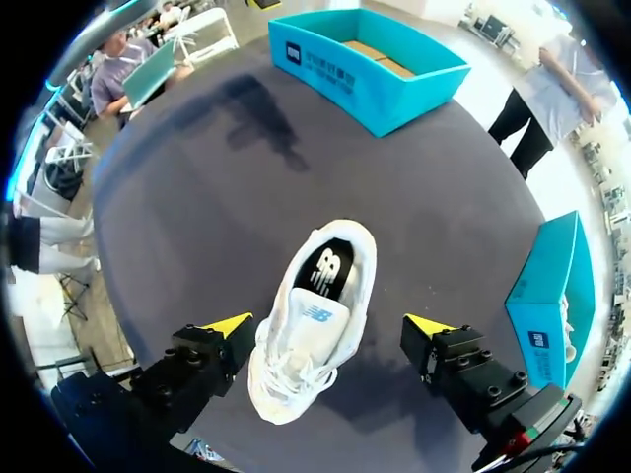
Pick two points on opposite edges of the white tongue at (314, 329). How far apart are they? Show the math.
Physical span ≈ 5.1 cm
Endpoints: (291, 329), (343, 331)
Span in pixels = √((343 − 291)² + (331 − 329)²) = 52 px
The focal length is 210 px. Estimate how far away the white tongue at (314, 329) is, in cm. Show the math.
Distance = focal length × physical span ÷ span in pixels = 210 × 5.1 ÷ 52 = 20.6 cm
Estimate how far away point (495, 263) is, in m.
0.306
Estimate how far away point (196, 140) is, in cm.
32.0
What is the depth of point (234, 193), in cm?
30.1
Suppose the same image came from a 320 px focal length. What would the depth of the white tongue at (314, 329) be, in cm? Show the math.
Distance = focal length × physical span ÷ span in pixels = 320 × 5.1 ÷ 52 = 31.4 cm
